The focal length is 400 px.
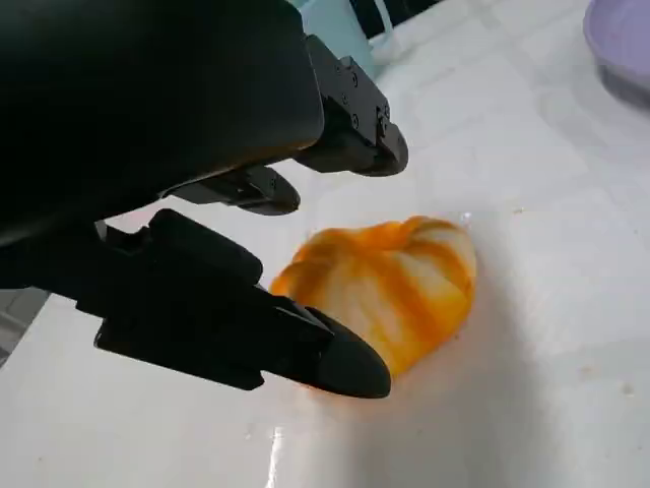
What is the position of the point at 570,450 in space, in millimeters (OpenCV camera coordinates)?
(83, 71, 136)

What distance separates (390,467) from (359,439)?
0.02 m

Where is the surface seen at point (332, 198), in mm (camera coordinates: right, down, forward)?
(2, -38, 324)

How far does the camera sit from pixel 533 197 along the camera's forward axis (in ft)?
0.71

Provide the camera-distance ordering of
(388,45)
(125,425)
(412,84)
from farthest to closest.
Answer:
(388,45) → (412,84) → (125,425)

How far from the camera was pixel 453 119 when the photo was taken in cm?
30.6

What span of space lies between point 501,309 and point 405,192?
0.12m

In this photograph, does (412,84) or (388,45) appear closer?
(412,84)

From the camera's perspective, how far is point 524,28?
1.110ft

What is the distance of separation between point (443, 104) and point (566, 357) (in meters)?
0.23

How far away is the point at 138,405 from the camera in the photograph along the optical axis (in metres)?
0.28

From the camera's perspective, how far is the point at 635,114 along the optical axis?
21.7 centimetres

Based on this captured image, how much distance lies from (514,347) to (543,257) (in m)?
0.05

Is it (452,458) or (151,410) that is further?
(151,410)

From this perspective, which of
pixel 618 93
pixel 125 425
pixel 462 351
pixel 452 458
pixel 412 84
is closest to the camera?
pixel 452 458

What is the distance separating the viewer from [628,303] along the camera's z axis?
0.16m

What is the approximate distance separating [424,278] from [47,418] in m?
0.36

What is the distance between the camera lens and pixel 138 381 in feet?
0.99

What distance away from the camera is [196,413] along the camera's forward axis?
0.815 feet

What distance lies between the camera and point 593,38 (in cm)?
23.4

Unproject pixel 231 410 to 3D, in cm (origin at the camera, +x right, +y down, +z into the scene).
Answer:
(-5.8, 9.7, 23.4)

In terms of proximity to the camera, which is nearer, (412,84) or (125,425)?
(125,425)

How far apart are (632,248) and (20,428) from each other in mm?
478
